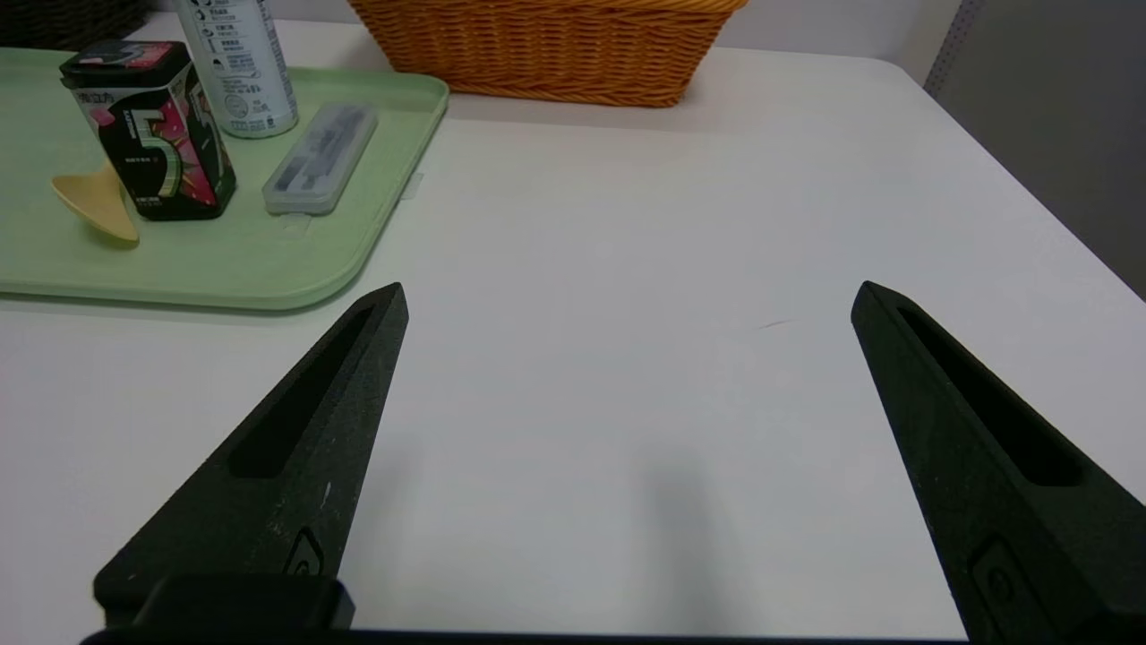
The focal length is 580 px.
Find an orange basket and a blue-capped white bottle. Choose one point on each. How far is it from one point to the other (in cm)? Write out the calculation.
Orange basket: at (611, 52), depth ≈ 41.2 cm
Blue-capped white bottle: at (264, 92), depth ≈ 36.3 cm
Offset across the image ≈ 22.6 cm
Depth offset = 41.2 - 36.3 = 4.9 cm
Total distance = √(offset across the image² + depth offset²) = √(22.6² + 4.9²) = 23.1 cm
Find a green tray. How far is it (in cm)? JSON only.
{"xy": [248, 261], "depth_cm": 28.7}
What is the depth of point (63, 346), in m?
0.243
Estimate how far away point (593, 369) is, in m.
0.248
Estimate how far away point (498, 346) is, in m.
0.255
